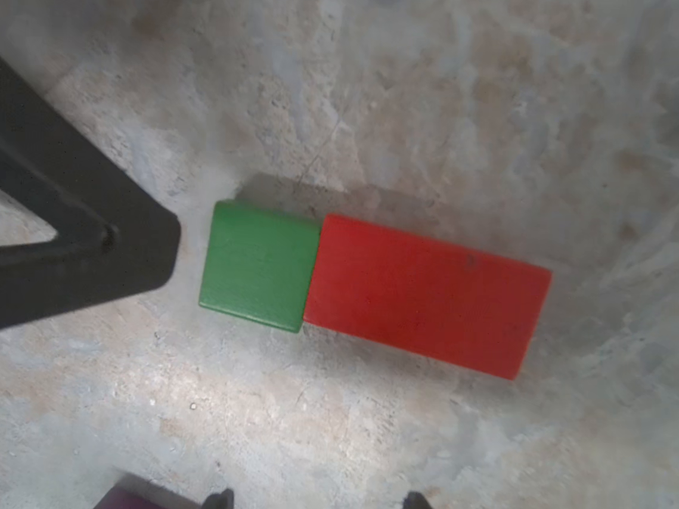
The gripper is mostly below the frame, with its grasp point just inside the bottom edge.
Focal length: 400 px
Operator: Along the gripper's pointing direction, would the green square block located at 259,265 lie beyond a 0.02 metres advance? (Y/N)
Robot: Y
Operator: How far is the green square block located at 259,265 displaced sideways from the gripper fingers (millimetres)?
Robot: 17 millimetres to the left
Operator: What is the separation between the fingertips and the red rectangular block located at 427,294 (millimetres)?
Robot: 57 millimetres
